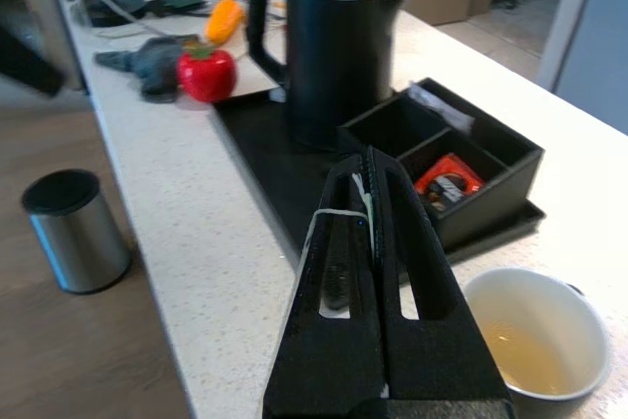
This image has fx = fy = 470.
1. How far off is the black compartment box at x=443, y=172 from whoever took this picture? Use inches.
18.4 inches
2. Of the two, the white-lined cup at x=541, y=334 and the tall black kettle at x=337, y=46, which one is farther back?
The tall black kettle
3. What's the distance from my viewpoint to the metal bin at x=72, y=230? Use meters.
1.352 meters
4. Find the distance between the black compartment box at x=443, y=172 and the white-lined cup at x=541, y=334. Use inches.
7.6 inches
